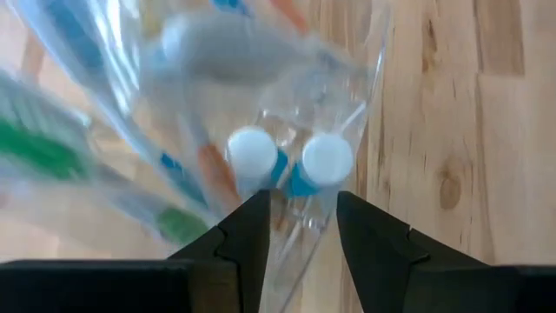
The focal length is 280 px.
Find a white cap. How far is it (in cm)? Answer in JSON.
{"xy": [327, 156], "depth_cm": 12.2}
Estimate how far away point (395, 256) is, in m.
0.063
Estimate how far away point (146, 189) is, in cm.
21.1
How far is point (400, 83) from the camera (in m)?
0.232
